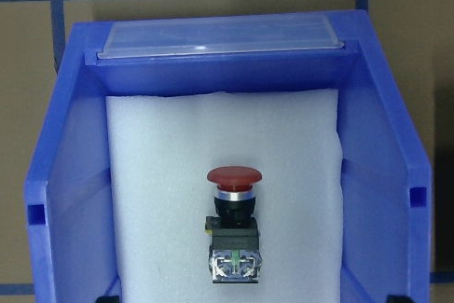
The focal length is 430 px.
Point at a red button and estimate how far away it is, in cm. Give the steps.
Location: (232, 179)
Edges: (208, 179), (260, 179)
Apparent size = 260 - 208 = 52 px
True size: about 3.5 cm
Distance = focal length * true size / apparent size = 430 * 3.5 / 52 = 28.9 cm
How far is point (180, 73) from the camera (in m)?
0.292
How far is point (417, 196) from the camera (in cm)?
21.4
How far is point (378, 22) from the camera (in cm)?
34.1
